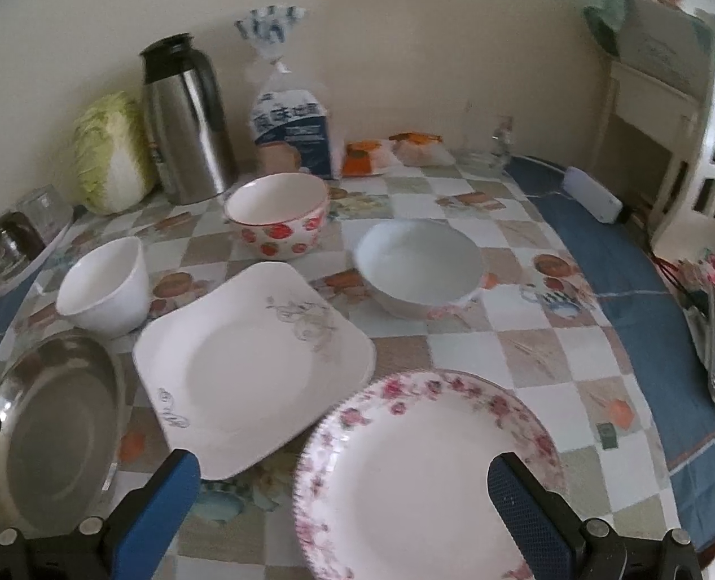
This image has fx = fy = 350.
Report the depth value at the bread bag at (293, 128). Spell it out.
forty-five centimetres
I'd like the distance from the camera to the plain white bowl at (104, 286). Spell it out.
thirty-four centimetres
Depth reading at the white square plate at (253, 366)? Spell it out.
twenty-seven centimetres
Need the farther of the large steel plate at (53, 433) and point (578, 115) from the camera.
point (578, 115)
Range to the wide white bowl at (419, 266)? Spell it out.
thirty-three centimetres
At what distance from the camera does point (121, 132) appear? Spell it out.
forty-one centimetres
